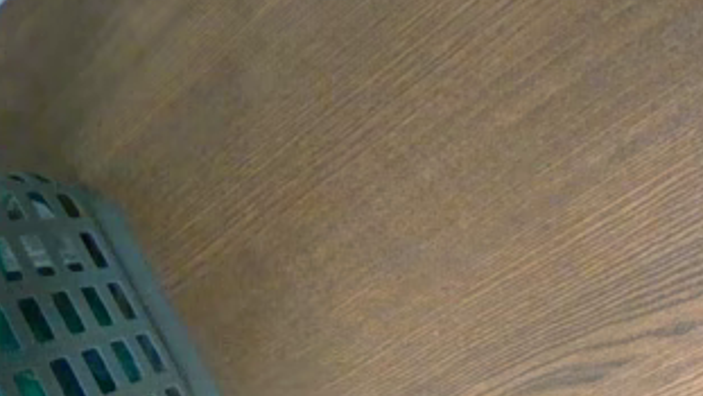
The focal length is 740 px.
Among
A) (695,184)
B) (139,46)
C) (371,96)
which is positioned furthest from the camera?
(139,46)

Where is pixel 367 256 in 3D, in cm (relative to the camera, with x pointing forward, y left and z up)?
(42.6, -0.9, -3.4)

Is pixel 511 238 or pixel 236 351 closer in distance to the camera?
pixel 511 238

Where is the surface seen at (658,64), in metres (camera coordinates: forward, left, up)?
(0.356, -0.151, 0.066)

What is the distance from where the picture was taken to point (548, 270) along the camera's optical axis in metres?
0.385

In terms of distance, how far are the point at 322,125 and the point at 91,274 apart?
165 millimetres

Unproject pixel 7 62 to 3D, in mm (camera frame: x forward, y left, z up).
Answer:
(534, 250, 99)

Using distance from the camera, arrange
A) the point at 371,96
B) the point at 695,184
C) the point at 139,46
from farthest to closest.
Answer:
1. the point at 139,46
2. the point at 371,96
3. the point at 695,184

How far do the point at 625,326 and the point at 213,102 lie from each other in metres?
0.274

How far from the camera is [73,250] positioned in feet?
1.458

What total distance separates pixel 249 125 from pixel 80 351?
0.162 meters

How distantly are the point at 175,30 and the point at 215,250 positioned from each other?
0.143m

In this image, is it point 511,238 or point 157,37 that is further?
point 157,37

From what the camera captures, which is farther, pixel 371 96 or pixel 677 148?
pixel 371 96

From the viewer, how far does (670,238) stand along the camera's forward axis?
360 millimetres

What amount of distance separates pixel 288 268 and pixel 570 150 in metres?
0.181

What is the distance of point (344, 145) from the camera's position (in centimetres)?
42.8

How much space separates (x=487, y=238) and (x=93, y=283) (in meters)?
0.233

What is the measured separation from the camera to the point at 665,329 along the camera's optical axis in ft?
1.190

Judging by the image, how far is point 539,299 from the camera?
38.8cm

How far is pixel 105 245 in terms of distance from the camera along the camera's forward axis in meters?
0.474

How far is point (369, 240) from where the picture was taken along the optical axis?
0.426 metres

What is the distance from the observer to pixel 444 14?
39.9cm
